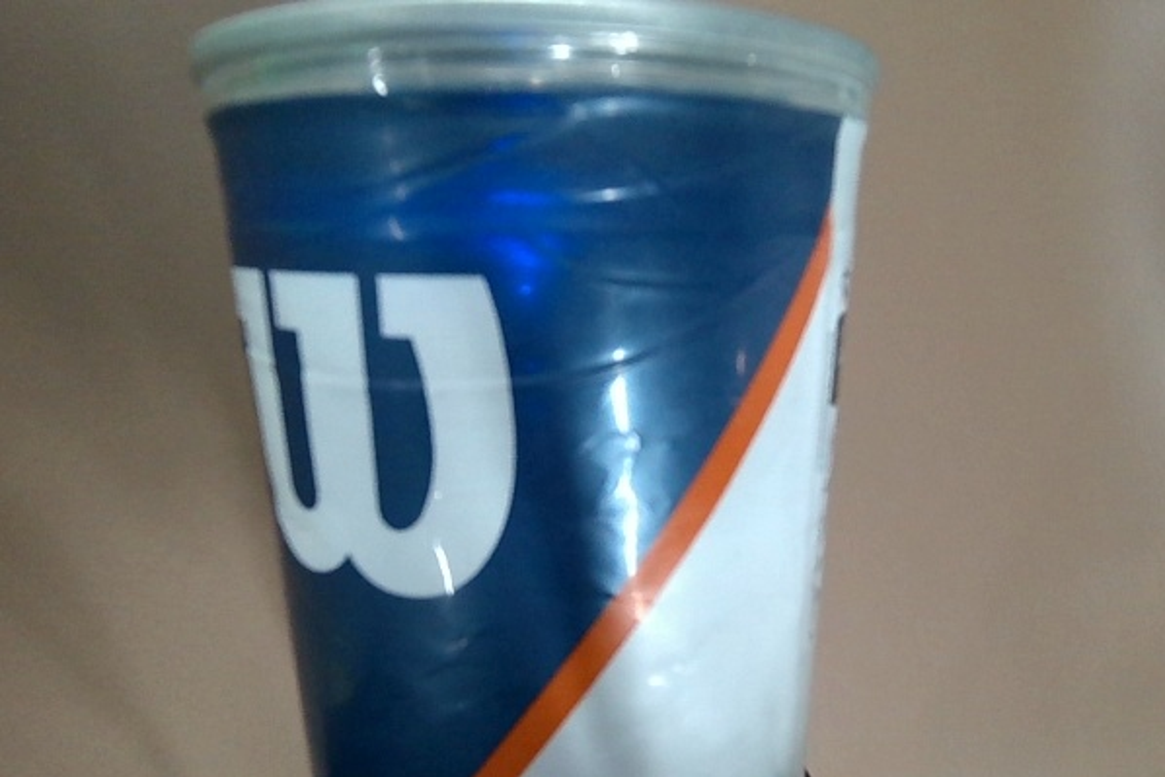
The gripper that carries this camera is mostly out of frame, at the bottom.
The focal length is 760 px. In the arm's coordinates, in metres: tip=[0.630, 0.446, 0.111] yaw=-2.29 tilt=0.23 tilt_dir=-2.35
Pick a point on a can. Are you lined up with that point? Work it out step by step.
Can: pixel (565, 487)
Going straight down, the gripper lands at: (524, 598)
Offset right in the image ~ -0.013 m (as if seen from straight overhead; perspective puts the point's pixel right of the landing spot)
Offset up in the image ~ 0.068 m
Image right, in the arm's axes = (cos(yaw), sin(yaw)) = (cos(-2.29), sin(-2.29)) = (-0.659, -0.752)
Image up, in the arm's axes = (-sin(yaw), cos(yaw)) = (0.752, -0.659)
Move = offset right * image right + offset up * image up = -0.013 * (-0.659, -0.752) + 0.068 * (0.752, -0.659) = (0.060, -0.035) m
Target = tip + move = (0.630, 0.446) + (0.060, -0.035) = (0.690, 0.411) m
Length of the move = sqrt(0.060**2 + (-0.035)**2) = 0.069 m
Lined up (within 0.02 m)? 0.069 >= 0.02, so no
